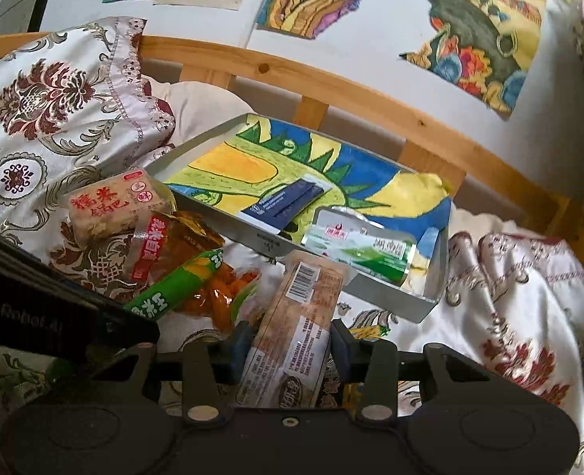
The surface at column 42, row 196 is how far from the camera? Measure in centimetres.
23.1
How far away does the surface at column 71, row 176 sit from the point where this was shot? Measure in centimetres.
26.8
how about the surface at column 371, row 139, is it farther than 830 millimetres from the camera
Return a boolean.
False
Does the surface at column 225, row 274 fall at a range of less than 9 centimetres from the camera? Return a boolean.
False
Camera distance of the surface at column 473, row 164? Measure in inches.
16.3
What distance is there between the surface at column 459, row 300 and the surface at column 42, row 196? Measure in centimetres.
45.5
